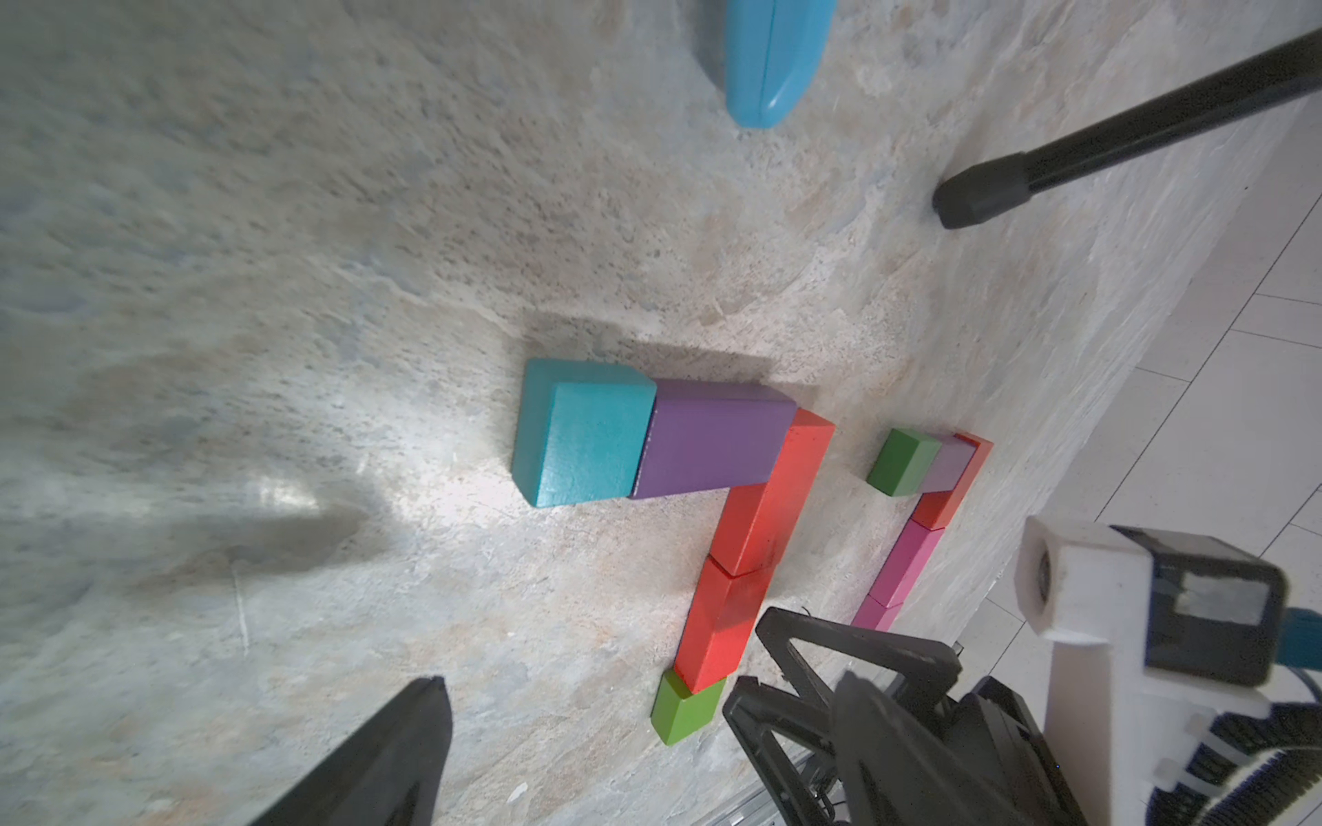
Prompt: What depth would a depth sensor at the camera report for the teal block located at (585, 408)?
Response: 103 mm

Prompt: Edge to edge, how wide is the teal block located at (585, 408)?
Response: 30 mm

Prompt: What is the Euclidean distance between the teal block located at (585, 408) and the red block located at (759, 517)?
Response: 89 mm

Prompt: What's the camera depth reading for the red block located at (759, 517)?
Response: 165 mm

